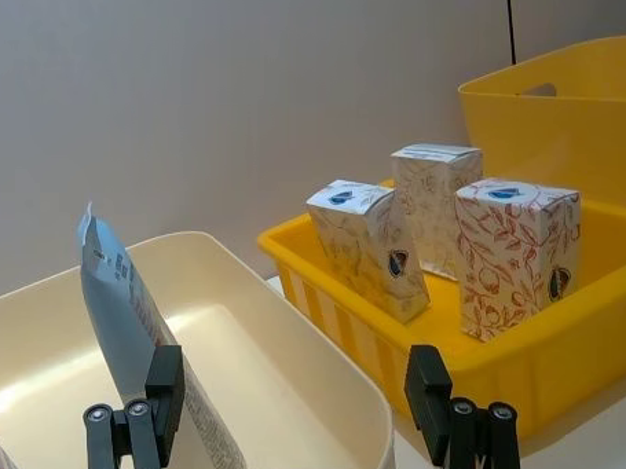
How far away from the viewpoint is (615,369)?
301 millimetres

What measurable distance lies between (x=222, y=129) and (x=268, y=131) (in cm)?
4.4

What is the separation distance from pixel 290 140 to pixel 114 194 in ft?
0.543

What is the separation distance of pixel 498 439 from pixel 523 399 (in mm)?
132

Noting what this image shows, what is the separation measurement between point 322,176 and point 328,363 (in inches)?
11.07

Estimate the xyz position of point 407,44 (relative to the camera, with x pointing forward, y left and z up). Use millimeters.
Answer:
(535, -90, 182)

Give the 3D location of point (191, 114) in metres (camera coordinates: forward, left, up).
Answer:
(0.458, 0.103, 0.101)

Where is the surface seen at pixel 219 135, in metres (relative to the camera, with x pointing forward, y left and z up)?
(0.474, 0.082, 0.086)

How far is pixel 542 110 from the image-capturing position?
0.450 metres

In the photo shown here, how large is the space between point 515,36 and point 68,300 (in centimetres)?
51.6

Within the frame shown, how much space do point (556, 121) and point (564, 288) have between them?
181 millimetres

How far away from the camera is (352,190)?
14.84 inches

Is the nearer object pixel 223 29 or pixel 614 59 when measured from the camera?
pixel 223 29

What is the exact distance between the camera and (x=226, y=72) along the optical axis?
1.515 feet

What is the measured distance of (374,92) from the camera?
532 millimetres

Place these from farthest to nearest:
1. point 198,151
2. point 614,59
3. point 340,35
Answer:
point 614,59
point 340,35
point 198,151

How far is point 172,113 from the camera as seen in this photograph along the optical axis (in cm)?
45.1

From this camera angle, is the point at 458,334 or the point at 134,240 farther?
the point at 134,240

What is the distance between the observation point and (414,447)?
0.956 feet

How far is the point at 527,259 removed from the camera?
30.4 centimetres

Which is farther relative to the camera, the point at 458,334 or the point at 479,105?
the point at 479,105

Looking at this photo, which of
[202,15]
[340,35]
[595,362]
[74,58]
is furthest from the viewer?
[340,35]

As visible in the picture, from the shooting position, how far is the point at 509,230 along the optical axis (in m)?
0.308
